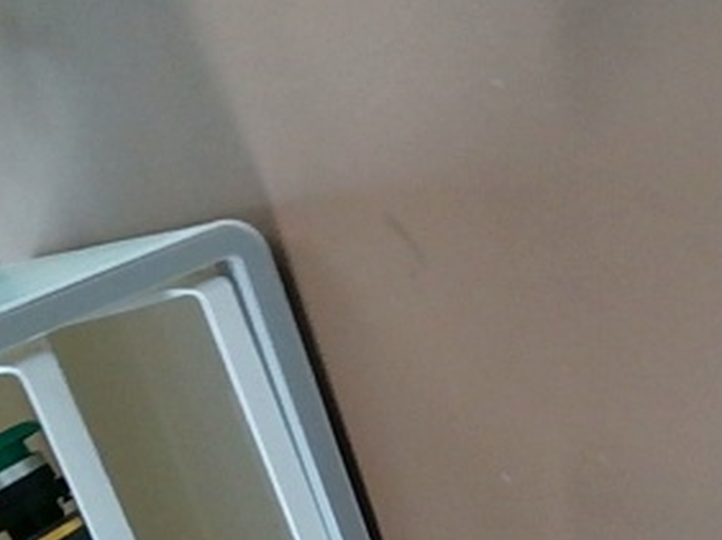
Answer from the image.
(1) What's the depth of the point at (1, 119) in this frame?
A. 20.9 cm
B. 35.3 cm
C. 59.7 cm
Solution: C. 59.7 cm
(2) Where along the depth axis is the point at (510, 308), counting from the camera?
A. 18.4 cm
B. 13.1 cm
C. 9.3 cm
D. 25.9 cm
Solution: D. 25.9 cm
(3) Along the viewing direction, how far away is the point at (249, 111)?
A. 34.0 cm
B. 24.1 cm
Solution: A. 34.0 cm
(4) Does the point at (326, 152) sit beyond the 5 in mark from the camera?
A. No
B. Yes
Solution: B. Yes
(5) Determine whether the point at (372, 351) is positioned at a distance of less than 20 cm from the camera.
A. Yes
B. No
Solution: B. No
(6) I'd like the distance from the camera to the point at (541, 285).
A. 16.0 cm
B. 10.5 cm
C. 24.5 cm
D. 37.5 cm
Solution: C. 24.5 cm
